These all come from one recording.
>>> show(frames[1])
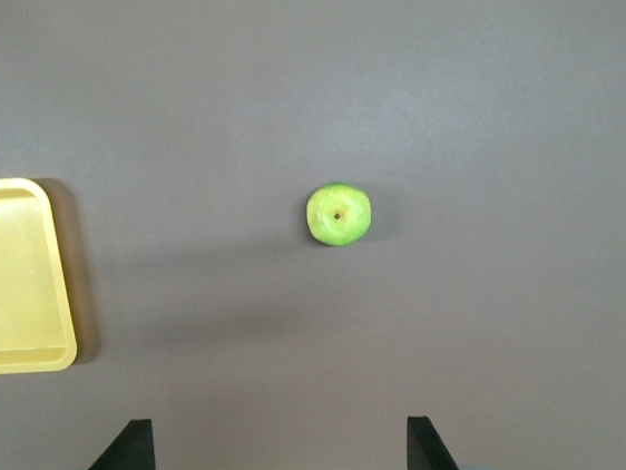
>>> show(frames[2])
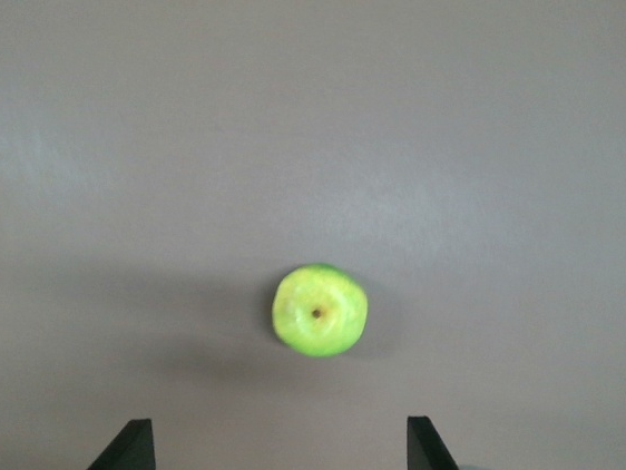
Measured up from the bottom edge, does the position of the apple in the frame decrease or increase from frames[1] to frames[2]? Decrease
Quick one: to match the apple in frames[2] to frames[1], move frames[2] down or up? Up
